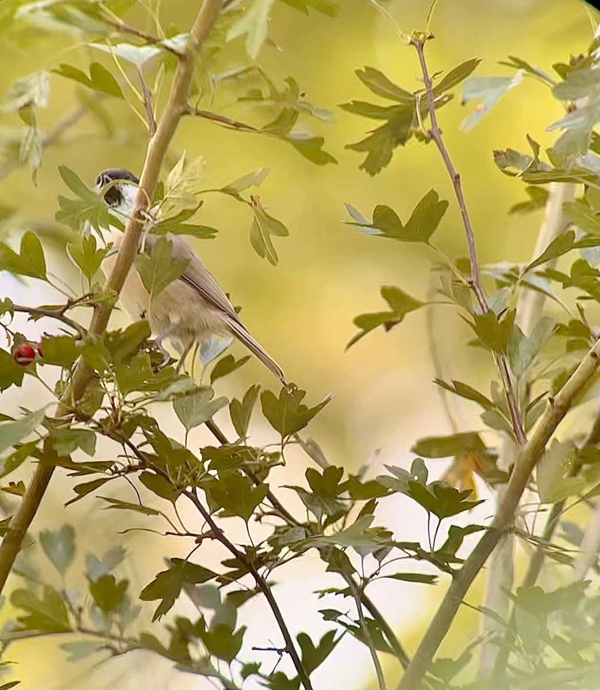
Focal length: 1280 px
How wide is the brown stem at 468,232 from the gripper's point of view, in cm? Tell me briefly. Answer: The brown stem at 468,232: about 0.3 cm.
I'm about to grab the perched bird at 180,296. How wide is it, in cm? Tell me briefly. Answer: roughly 4.2 cm
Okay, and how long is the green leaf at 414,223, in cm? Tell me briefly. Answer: Approximately 3.5 cm.
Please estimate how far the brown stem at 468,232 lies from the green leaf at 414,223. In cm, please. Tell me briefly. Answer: About 2.5 cm.
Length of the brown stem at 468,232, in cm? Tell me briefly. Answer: close to 16.4 cm
